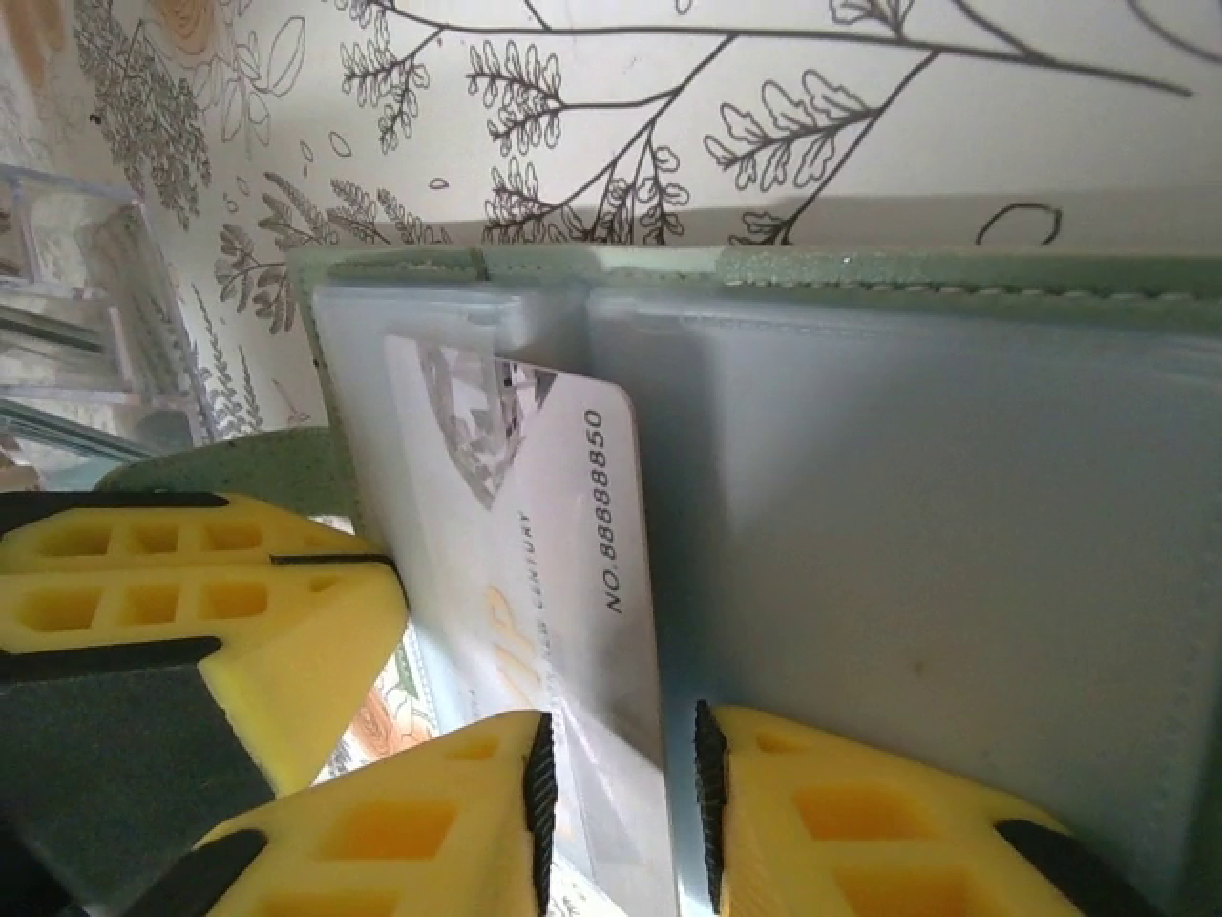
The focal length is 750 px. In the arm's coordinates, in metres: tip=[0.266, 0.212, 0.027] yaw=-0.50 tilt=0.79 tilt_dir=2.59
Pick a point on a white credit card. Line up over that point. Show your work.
White credit card: at (527, 564)
Going straight down, the gripper lands at: (635, 735)
Error right in the image ~ -0.020 m
Error up in the image ~ 0.018 m
Image right, in the arm's axes = (cos(yaw), sin(yaw)) = (cos(-0.50), sin(-0.50)) = (0.878, -0.479)
Image up, in the arm's axes = (-sin(yaw), cos(yaw)) = (0.479, 0.878)
Move = error right * image right + error up * image up = -0.020 * (0.878, -0.479) + 0.018 * (0.479, 0.878) = (-0.009, 0.025) m
Goal = tip + move = (0.266, 0.212) + (-0.009, 0.025) = (0.257, 0.237) m
Distance to move = sqrt((-0.009)**2 + 0.025**2) = 0.027 m
Already lined up (within 0.02 m)? 0.027 >= 0.02, so no
